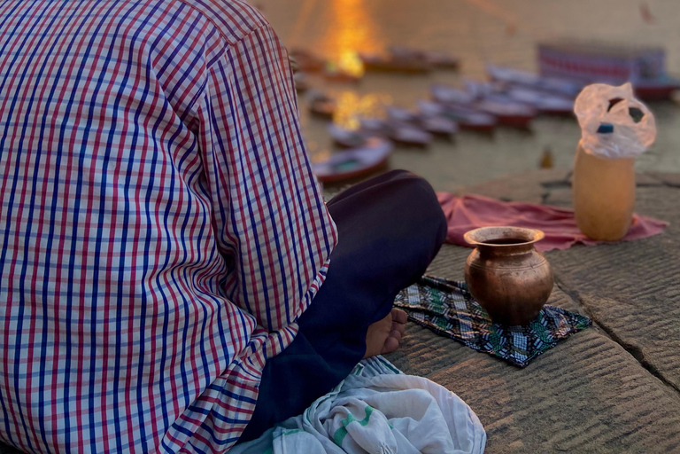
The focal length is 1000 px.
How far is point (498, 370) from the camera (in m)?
1.522
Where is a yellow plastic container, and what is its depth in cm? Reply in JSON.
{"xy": [603, 195], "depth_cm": 195.3}
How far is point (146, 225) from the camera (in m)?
1.227
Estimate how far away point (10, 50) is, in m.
1.274
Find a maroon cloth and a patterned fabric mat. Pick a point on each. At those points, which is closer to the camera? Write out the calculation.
Maroon cloth: at (529, 219), depth ≈ 215.2 cm
Patterned fabric mat: at (477, 324), depth ≈ 163.8 cm
Compare the depths: 163.8 < 215.2
Closer: patterned fabric mat
